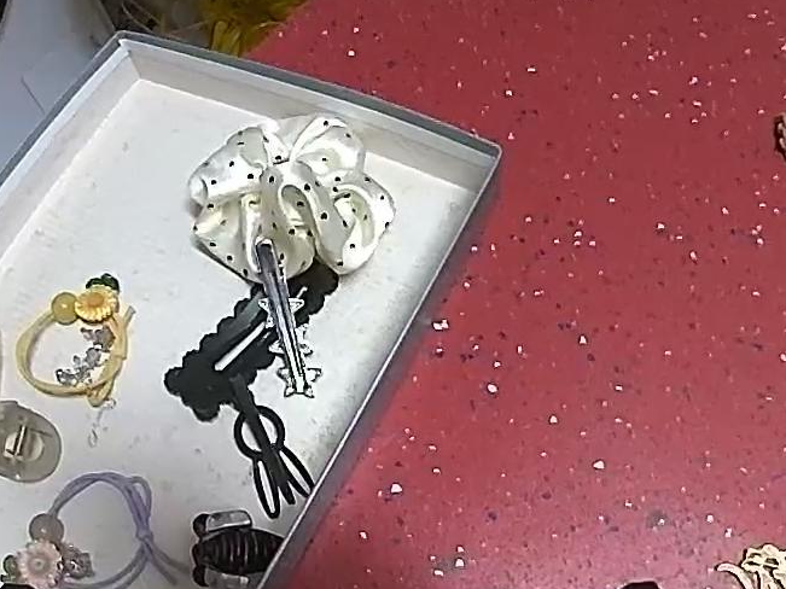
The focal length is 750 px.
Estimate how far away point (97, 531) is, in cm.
28.7
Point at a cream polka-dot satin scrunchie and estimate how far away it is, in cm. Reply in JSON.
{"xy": [286, 181], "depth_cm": 26.1}
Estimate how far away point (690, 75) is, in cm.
32.8
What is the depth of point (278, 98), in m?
0.329
